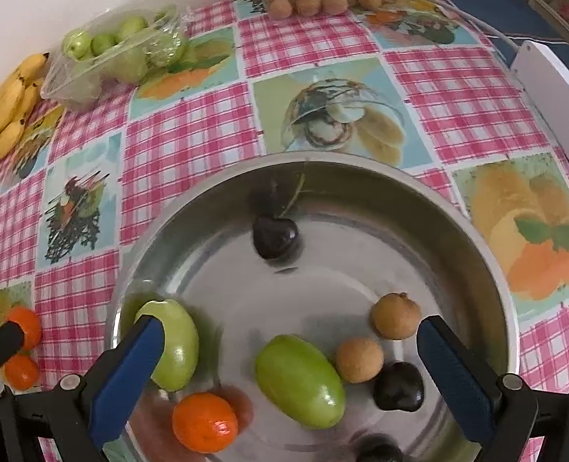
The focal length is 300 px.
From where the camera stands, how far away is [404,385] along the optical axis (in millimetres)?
129

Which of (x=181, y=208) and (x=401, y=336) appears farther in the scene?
(x=181, y=208)

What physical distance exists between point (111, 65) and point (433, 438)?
1.306ft

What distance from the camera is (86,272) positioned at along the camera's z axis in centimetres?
20.6

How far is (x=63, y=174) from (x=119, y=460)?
0.893 ft

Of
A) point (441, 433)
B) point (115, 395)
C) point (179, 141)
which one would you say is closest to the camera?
point (115, 395)

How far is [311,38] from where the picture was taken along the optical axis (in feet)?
0.807

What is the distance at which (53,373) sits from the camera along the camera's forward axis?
0.598 feet

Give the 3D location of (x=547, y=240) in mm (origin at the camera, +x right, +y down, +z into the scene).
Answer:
(187, 7, 154)

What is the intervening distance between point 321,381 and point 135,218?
0.579 ft

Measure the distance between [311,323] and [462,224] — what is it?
0.101 metres

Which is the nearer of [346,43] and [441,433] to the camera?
[441,433]

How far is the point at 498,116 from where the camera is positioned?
0.626 feet

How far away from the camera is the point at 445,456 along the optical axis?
4.47 inches

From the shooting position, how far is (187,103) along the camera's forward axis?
24.1cm

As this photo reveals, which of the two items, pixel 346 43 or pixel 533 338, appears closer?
pixel 533 338

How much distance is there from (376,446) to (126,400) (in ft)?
0.435

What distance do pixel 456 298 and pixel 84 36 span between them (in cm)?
45.9

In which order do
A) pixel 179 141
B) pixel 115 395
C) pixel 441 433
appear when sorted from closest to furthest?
pixel 115 395 < pixel 441 433 < pixel 179 141

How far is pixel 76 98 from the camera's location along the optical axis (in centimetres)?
24.8

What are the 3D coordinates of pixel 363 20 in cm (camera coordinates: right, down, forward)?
(8.0, -21.6, 24.7)

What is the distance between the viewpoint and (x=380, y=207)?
0.554 ft

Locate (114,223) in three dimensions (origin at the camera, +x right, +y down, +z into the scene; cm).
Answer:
(-13.7, -0.6, 21.6)
